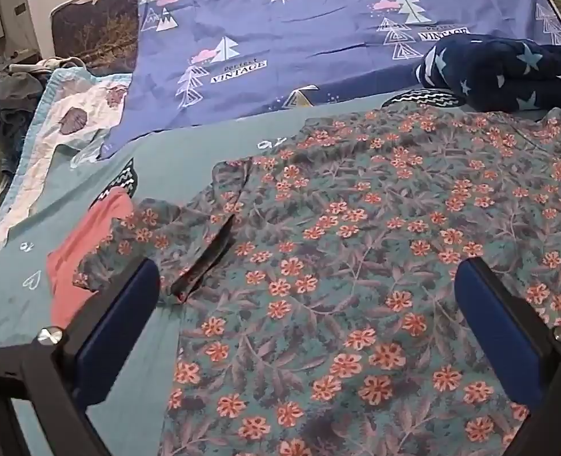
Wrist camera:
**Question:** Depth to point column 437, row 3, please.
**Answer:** 835 mm, roughly.

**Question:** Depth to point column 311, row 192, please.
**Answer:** 366 mm, roughly.

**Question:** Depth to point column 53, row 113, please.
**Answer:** 906 mm, roughly.

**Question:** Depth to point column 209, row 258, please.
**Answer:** 323 mm, roughly.

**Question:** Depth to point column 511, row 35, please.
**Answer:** 758 mm, roughly.

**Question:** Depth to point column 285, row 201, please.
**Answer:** 363 mm, roughly.

